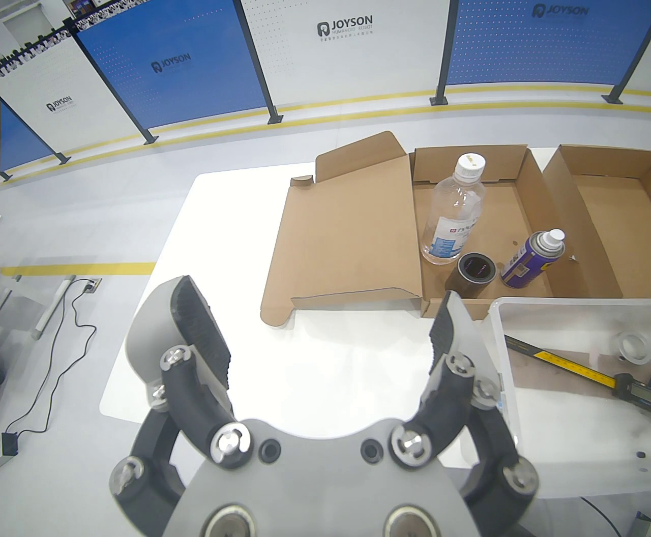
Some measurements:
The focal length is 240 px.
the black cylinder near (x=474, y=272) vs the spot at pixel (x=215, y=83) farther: the spot at pixel (x=215, y=83)
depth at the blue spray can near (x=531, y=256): 0.3 m
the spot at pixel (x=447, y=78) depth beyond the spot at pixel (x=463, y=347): 1.8 m
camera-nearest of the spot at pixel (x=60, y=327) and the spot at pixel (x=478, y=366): the spot at pixel (x=478, y=366)
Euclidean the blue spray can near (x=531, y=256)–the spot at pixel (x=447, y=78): 2.4 m
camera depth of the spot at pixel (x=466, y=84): 1.9 m
